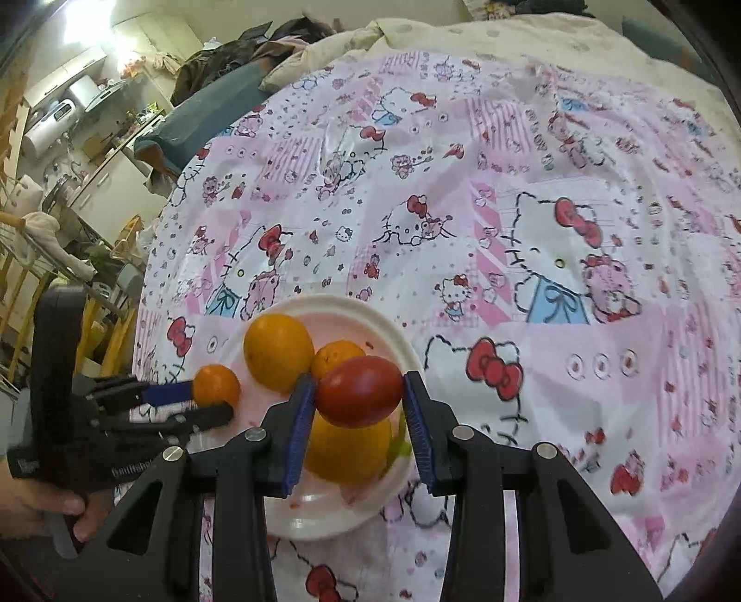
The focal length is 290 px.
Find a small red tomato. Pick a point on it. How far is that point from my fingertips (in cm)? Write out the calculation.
Where the fingertips would meet: pixel (361, 387), depth: about 12.9 cm
Small red tomato: pixel (364, 389), depth: about 11.1 cm
Ahead = object depth - fingertip depth = 11.1 - 12.9 = -1.8 cm
Right of the fingertips: about 0.1 cm
Down from the fingertips: about -0.5 cm
Straight-line distance = sqrt(ahead^2 + right^2 + down^2) = sqrt((-1.8)^2 + 0.1^2 + (-0.5)^2) = 1.9 cm
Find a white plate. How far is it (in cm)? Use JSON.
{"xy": [320, 509], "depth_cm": 16.2}
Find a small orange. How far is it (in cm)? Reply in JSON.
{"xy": [214, 383], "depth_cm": 19.4}
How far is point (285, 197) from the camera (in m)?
0.367
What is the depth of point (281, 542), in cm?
16.4
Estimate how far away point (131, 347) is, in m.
1.141
